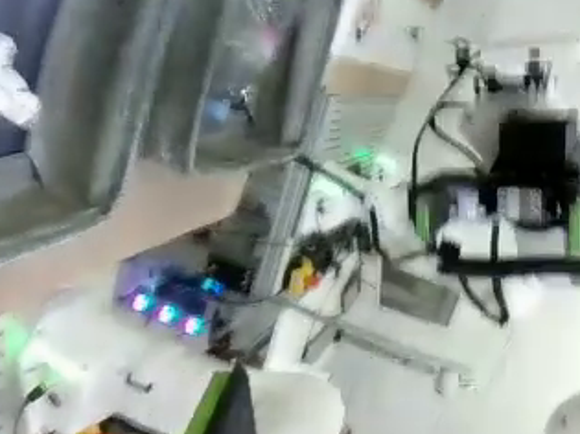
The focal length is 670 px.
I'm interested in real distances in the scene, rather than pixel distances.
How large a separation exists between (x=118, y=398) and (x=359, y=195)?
46.35 inches

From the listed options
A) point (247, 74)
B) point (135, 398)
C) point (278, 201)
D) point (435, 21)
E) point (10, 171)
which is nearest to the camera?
point (10, 171)

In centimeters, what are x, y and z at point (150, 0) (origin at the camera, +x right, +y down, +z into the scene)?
(-10.2, -15.0, 44.9)

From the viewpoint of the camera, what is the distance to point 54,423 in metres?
0.841

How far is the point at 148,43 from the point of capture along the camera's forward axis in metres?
0.458

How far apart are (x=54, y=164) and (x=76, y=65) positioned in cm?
7.6

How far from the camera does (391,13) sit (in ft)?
6.616

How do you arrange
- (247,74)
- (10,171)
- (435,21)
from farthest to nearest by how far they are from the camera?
1. (435,21)
2. (247,74)
3. (10,171)

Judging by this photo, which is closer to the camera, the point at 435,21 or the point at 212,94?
the point at 212,94

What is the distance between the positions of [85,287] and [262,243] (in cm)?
111.4

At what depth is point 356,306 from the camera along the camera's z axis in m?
3.238

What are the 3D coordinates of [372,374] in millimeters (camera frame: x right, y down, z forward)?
(428, 839, 3475)

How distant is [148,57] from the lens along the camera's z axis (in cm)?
46.0

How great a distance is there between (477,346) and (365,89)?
1719 mm

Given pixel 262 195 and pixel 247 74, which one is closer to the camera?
pixel 247 74

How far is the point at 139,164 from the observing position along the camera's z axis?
652mm

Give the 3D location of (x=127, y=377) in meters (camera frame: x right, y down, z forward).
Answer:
(-0.200, 0.192, 0.781)

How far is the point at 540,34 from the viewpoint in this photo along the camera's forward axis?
3003 millimetres

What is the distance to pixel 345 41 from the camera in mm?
1720

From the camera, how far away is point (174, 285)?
255.6 cm

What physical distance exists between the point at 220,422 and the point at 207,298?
2.382 metres

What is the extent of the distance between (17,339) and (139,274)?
6.038 ft
